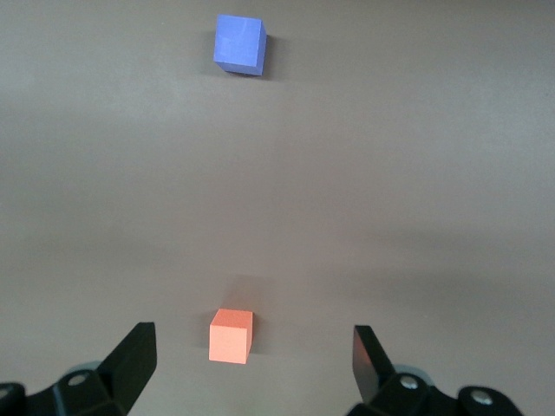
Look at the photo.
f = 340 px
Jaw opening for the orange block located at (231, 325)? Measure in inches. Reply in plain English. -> Looks like 2.7 in.
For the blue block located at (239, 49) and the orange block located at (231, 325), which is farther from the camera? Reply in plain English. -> The orange block is further away.
